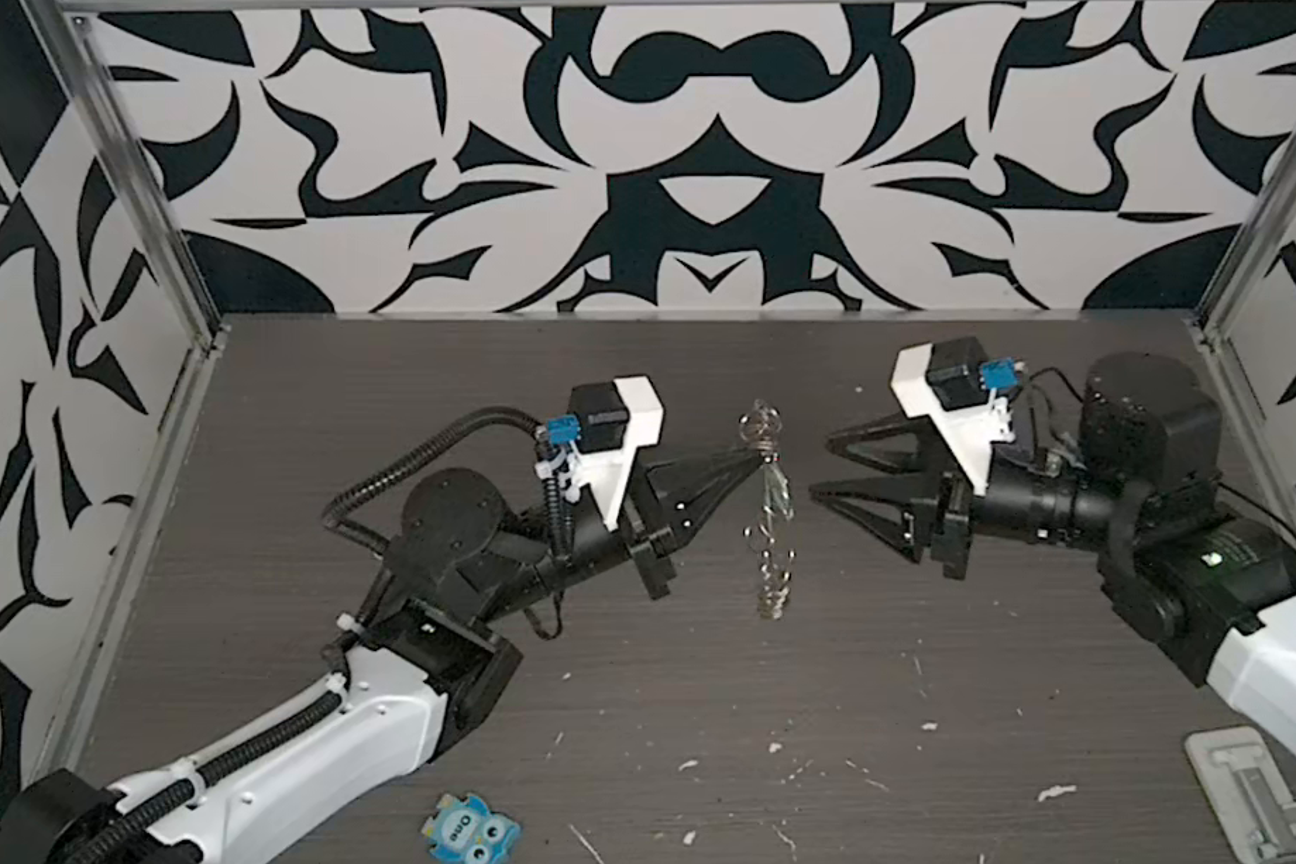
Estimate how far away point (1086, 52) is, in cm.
102.9
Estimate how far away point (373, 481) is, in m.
0.505
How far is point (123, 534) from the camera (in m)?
1.106
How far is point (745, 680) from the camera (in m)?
0.951
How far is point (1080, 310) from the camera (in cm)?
127.4
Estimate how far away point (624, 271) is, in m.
1.218
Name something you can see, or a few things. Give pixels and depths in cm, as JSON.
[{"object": "blue owl eraser", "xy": [467, 832], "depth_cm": 85.0}]
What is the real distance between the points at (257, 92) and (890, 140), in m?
0.635
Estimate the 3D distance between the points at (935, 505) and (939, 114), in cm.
58.9
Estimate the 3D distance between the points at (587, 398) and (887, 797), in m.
0.489
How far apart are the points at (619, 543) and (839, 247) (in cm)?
66.0
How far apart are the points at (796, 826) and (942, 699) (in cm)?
17.5
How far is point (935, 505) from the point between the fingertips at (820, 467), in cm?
9.4
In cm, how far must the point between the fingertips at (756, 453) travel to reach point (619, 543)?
10.7
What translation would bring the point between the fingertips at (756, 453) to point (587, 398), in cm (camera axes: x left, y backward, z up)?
10.2, 8.4, 3.3
